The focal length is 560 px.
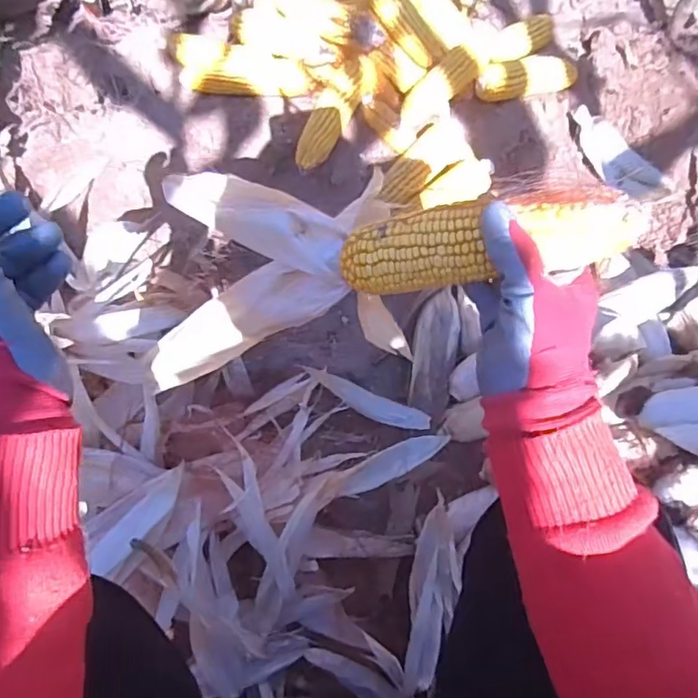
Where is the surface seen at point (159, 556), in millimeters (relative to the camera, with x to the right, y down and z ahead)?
(-189, 208, 560)

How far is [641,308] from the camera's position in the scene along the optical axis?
766 mm

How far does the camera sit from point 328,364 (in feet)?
2.671

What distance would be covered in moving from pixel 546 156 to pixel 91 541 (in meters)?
0.809

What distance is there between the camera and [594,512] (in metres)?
0.307

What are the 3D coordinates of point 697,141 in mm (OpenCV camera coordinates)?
(556, -331, 894)

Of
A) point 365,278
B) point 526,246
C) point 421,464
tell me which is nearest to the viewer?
point 526,246

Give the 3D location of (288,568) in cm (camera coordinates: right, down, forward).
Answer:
(-6.7, 24.4, 62.3)

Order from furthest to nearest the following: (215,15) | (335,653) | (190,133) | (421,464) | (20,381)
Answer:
(215,15) → (190,133) → (421,464) → (335,653) → (20,381)

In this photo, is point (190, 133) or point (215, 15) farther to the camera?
point (215, 15)

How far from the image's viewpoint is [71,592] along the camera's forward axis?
276 millimetres

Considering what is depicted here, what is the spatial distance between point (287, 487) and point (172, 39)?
2.318 ft

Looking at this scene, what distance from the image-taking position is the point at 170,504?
0.606 meters

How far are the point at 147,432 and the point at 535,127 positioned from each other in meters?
0.711

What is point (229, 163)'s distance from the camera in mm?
850

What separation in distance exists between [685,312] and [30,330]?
0.826 meters

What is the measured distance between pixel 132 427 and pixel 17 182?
43.7cm

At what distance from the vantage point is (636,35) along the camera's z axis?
1012mm

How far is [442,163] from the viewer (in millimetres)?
828

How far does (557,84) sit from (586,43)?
17.0cm

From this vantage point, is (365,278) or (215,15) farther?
(215,15)

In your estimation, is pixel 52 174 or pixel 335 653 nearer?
pixel 335 653

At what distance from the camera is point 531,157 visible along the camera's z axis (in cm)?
87.1
